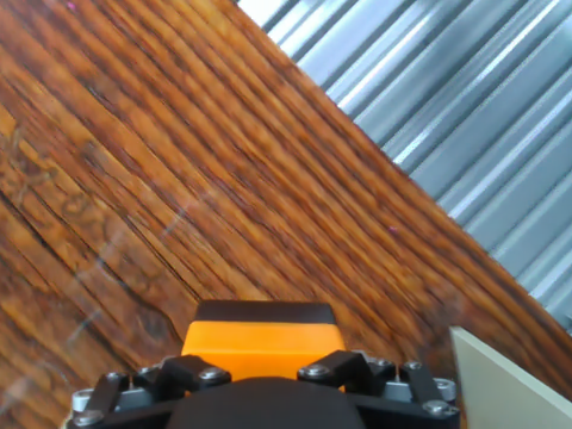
Q: counter visible? Answer yes or no.
A: yes
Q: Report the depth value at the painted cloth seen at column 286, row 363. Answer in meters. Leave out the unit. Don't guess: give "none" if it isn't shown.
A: none
